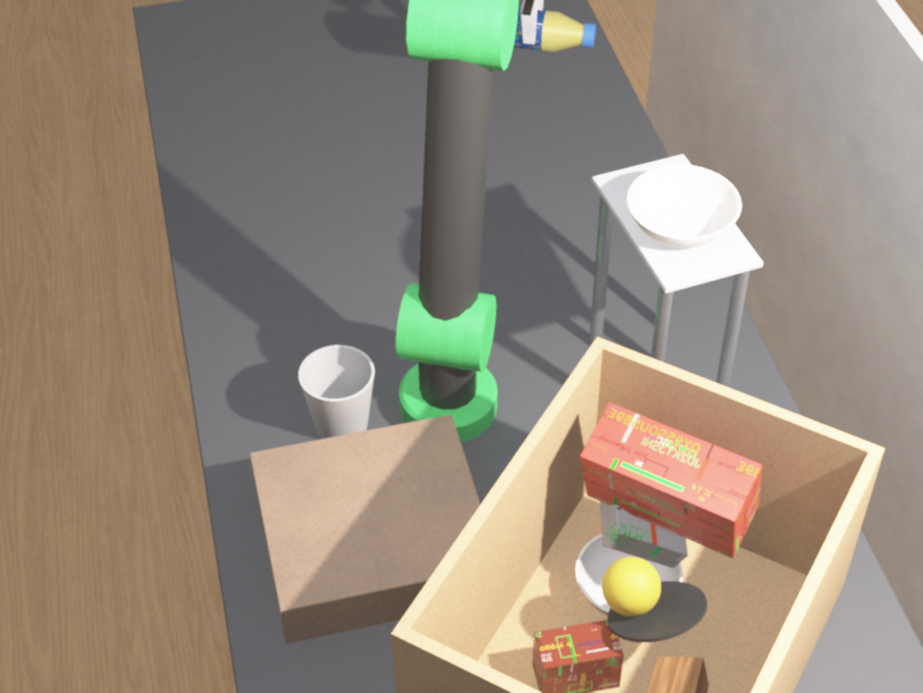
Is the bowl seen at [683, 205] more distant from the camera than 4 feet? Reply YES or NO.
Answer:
YES
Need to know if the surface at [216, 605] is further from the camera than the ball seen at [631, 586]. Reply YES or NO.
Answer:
YES
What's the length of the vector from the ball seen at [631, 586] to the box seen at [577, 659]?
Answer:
0.3 feet
